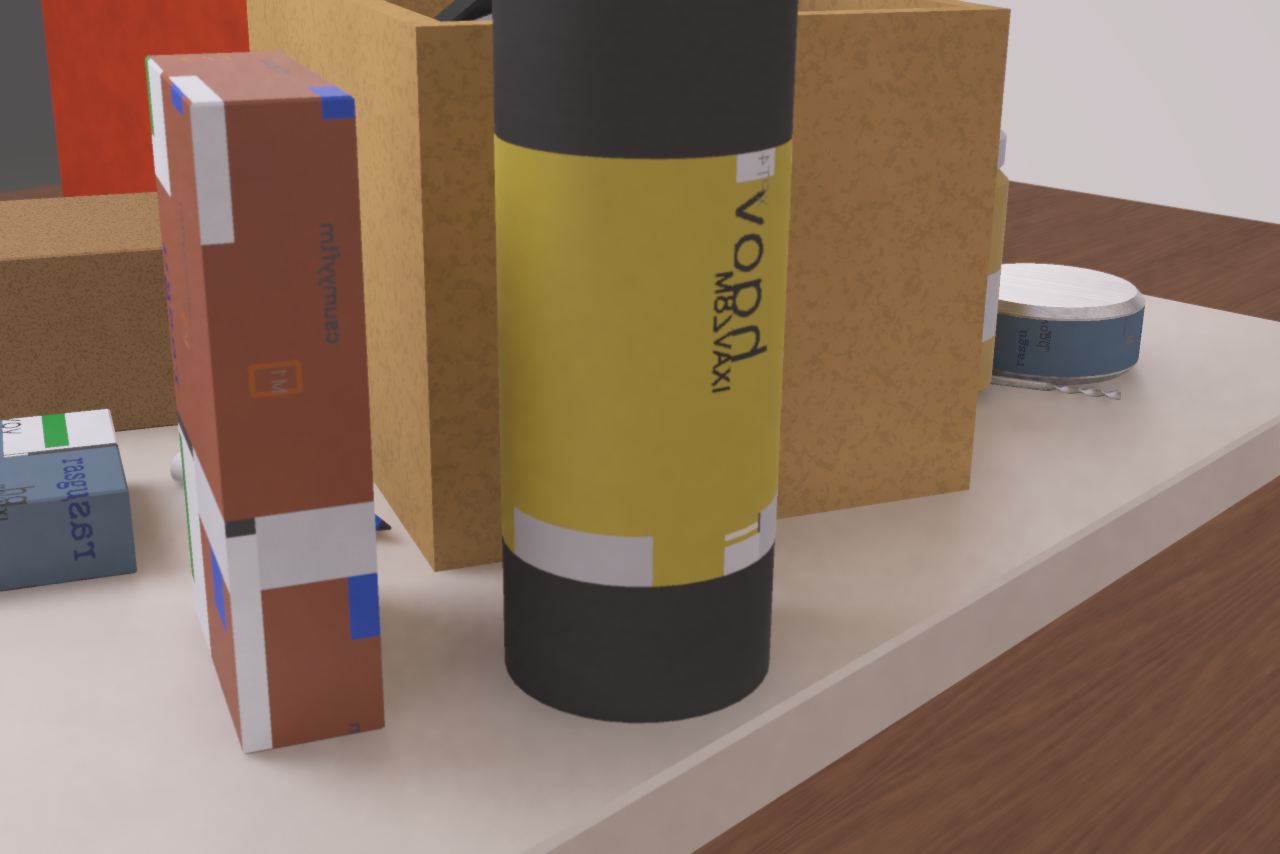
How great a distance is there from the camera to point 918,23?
51.8 cm

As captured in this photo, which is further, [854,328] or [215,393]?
[854,328]

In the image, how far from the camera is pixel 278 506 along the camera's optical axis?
1.286 ft

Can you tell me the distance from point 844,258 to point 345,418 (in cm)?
20.7

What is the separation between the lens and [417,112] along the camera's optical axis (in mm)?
467

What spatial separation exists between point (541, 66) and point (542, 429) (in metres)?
0.091

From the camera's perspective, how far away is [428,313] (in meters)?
0.486

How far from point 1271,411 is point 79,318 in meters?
0.481

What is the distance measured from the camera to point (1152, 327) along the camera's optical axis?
789 mm

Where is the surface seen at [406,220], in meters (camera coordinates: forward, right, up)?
(0.494, -0.072, 0.063)

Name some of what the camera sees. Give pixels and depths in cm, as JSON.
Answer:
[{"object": "can", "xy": [1066, 324], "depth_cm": 68.9}]

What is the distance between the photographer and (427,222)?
1.565 ft

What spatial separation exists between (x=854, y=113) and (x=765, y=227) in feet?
0.452

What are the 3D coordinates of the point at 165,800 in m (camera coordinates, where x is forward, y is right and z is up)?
(0.391, -0.115, -0.090)

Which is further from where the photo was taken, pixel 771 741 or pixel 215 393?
pixel 771 741

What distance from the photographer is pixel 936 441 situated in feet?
1.883

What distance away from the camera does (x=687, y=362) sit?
0.395m
